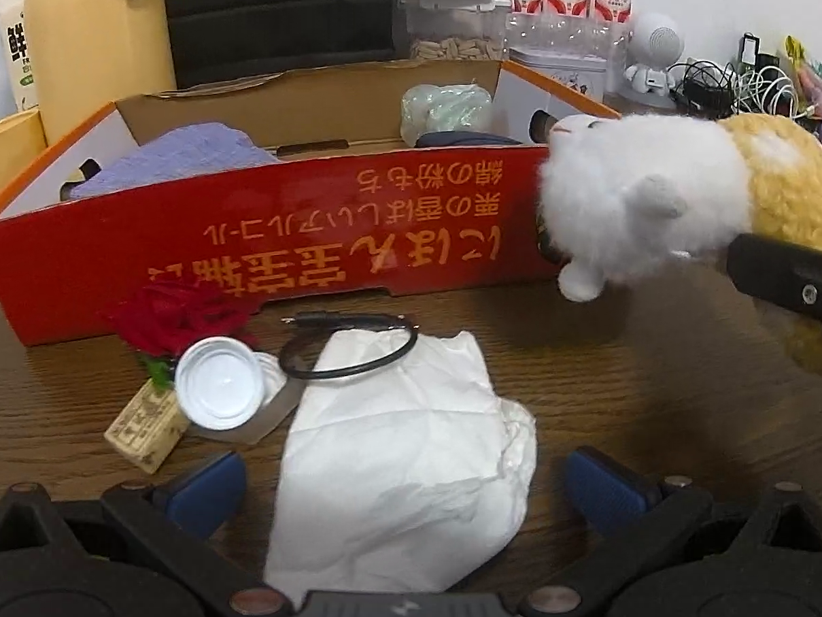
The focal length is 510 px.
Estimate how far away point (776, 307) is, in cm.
12.2
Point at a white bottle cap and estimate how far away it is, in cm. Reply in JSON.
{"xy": [220, 384], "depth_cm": 15.9}
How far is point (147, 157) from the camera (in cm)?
26.1
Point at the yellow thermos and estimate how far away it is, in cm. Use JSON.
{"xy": [98, 24], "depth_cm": 31.0}
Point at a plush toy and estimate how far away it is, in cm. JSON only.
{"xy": [669, 201], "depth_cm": 12.0}
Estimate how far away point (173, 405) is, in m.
0.160
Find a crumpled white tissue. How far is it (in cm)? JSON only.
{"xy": [404, 459], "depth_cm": 14.0}
